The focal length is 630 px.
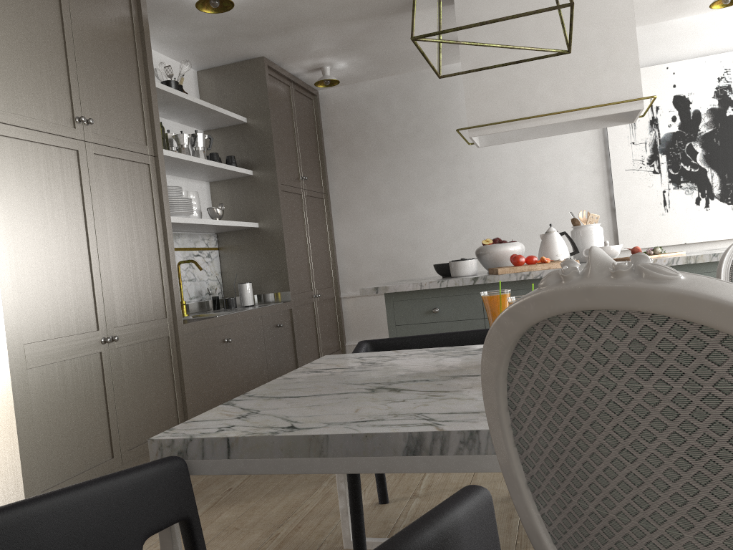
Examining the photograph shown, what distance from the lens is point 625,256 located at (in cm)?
478

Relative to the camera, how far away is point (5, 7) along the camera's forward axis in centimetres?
235

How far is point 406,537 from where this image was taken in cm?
61

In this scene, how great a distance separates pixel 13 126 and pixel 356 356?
5.13 feet

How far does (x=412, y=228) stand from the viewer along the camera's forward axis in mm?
5249

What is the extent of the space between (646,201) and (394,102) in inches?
83.0

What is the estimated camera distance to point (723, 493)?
45 cm

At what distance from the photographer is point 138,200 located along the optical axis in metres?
2.98

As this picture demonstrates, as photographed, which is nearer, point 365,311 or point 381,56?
point 381,56

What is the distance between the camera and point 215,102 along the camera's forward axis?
4555mm

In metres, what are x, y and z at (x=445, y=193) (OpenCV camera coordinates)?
(0.64, -0.67, 5.16)

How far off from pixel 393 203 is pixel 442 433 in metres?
4.43

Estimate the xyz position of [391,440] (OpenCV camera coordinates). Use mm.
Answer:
(39, 252, 964)

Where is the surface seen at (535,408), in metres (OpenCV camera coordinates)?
(0.15, 0.12, 0.57)

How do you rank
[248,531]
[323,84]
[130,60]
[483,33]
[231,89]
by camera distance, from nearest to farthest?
[248,531] → [130,60] → [483,33] → [231,89] → [323,84]

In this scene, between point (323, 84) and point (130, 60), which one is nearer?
point (130, 60)

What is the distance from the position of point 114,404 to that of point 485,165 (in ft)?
11.2

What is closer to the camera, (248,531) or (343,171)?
(248,531)

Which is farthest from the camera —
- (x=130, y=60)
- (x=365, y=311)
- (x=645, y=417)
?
(x=365, y=311)

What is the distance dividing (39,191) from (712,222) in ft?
14.1

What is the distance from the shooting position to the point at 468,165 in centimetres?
509

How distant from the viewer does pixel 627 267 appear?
0.44 meters

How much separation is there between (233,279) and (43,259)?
2197 mm
